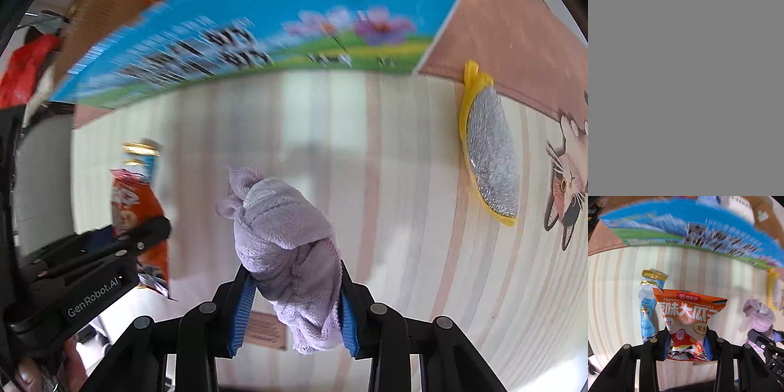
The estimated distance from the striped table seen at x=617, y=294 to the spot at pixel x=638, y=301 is 4.9cm.
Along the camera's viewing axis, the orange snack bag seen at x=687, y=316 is 8.7cm out.
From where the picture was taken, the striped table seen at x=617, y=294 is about 14.6cm away.
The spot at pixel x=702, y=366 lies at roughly 17.9cm from the camera.
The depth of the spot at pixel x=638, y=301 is 15.3cm.
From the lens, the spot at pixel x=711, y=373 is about 18.5cm away.
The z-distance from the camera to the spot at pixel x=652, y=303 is 15.0cm.
